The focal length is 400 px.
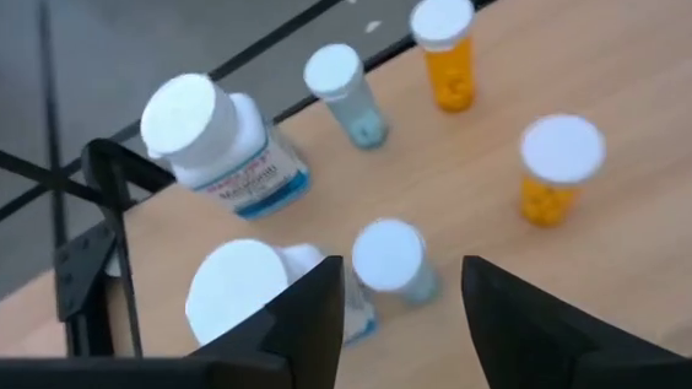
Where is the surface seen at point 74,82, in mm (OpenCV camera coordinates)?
(-1284, -527, 1944)

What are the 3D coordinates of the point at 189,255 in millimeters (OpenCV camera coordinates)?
(-95, 38, 246)

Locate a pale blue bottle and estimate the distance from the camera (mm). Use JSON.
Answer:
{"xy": [392, 261], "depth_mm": 144}

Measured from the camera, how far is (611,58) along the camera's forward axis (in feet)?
0.656

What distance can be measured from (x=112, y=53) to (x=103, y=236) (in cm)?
197.4

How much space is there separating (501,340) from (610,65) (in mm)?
187

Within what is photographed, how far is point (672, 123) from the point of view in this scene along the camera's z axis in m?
0.179

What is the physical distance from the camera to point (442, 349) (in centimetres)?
17.8

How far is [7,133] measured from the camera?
6.506 ft

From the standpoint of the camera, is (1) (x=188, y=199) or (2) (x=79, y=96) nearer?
(1) (x=188, y=199)

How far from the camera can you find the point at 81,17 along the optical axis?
83.56 inches

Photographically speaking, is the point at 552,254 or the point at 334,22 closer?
the point at 552,254

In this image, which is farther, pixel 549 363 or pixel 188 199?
pixel 188 199

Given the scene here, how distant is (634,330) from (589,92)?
0.116 metres

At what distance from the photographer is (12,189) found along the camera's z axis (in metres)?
1.811

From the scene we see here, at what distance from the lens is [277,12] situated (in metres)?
1.606

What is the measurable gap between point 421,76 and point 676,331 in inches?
6.87

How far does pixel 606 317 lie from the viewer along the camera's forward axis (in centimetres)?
16.1
